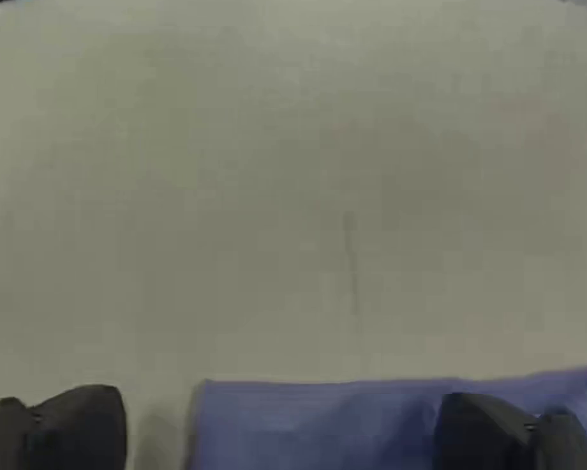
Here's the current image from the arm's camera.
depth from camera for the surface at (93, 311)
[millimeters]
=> 122 millimeters
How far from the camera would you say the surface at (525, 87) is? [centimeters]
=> 22.7 centimeters
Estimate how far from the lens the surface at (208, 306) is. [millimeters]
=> 125 millimeters
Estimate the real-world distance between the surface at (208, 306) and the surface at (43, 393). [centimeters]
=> 7.1 centimeters
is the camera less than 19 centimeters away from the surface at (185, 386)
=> Yes
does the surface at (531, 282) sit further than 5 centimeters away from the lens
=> Yes
